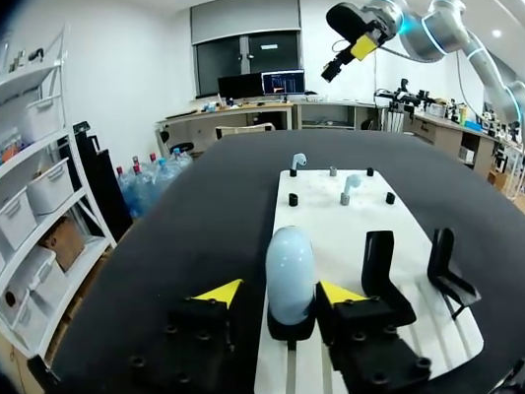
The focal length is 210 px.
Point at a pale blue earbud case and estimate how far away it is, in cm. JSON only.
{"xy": [290, 264], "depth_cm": 9.1}
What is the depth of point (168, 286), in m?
0.149
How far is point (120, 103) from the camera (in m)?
1.471
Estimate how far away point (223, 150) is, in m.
0.485
